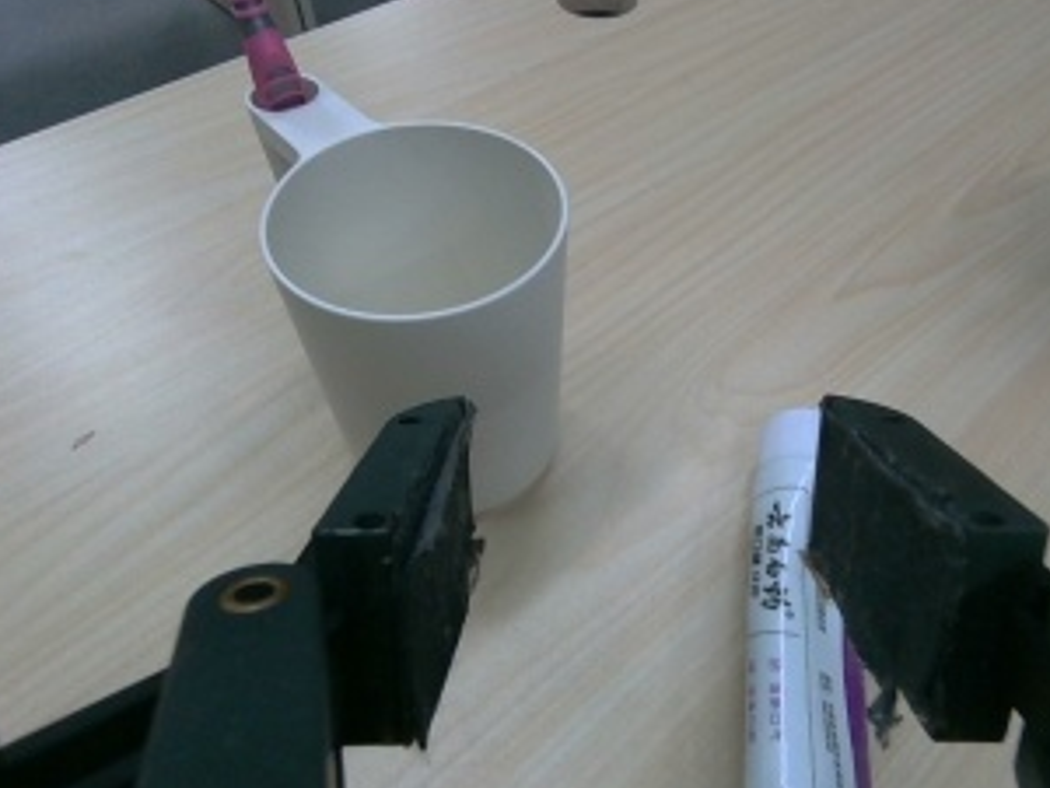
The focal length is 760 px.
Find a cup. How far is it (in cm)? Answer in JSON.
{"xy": [418, 211], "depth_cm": 22.2}
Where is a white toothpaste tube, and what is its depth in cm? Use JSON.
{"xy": [803, 688], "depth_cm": 18.0}
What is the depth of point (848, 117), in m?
0.389
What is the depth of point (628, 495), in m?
0.245
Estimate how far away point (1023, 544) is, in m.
0.068
